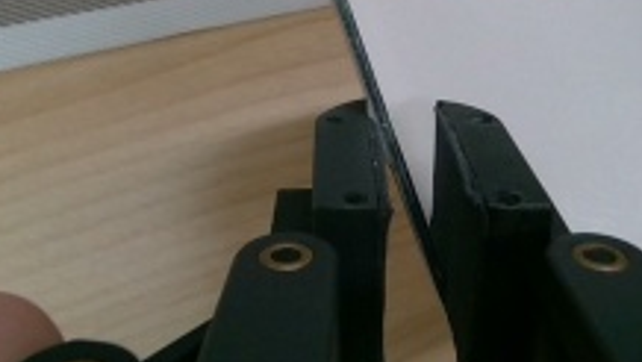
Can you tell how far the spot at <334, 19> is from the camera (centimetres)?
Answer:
21.5 centimetres
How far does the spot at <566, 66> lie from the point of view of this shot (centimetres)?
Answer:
13.8 centimetres
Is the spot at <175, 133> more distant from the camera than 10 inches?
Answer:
no
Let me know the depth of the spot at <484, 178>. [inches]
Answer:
3.1 inches
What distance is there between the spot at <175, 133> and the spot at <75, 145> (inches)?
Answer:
1.1 inches
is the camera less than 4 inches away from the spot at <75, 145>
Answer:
no
